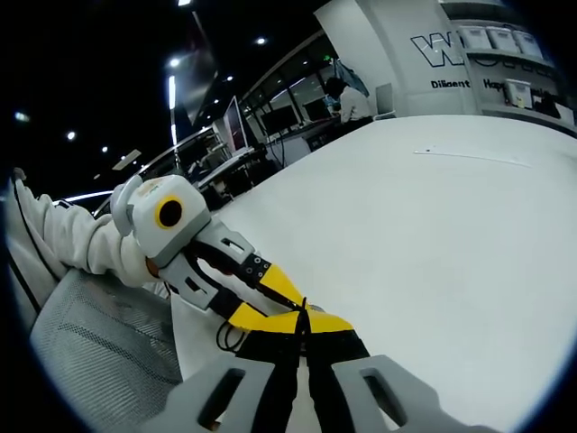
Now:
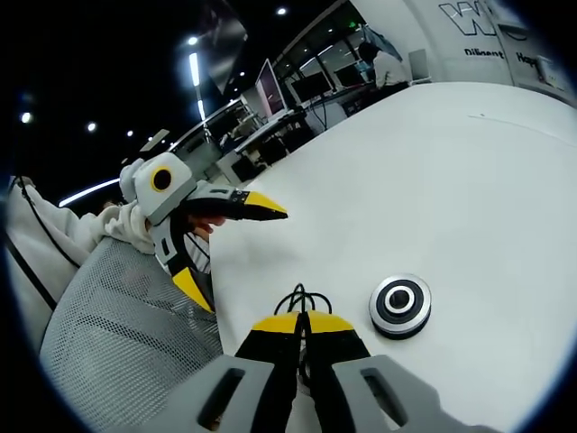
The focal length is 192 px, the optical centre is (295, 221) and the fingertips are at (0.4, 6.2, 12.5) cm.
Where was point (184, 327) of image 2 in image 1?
[148, 344]
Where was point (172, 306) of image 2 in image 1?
[137, 326]
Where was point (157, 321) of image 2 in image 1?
[125, 336]
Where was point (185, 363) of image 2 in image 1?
[149, 373]
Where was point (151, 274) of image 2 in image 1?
[121, 299]
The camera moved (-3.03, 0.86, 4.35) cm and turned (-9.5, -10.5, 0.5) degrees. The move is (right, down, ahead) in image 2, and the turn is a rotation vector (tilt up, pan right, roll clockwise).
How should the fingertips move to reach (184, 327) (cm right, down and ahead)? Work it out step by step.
Match in image 1: (148, 344)
Lens distortion: too large to triangulate
Estimated depth ≈ 19.0 cm
Right of the camera ≈ -14.4 cm
Down from the camera ≈ 13.6 cm
From the fingertips = (right, down, depth) − fingertips = (-14.4, 13.6, 19.0) − (0.4, 6.2, 12.5) = (-14.8, 7.4, 6.5) cm
Between the fingers? no
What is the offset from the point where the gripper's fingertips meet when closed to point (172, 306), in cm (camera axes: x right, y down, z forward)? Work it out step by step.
Match in image 1: (137, 326)
Lens distortion: too large to triangulate
Estimated depth ≈ 20.2 cm
Right of the camera ≈ -16.7 cm
Down from the camera ≈ 11.4 cm
From the fingertips = (right, down, depth) − fingertips = (-16.7, 11.4, 20.2) − (0.4, 6.2, 12.5) = (-17.1, 5.2, 7.7) cm
Between the fingers? no
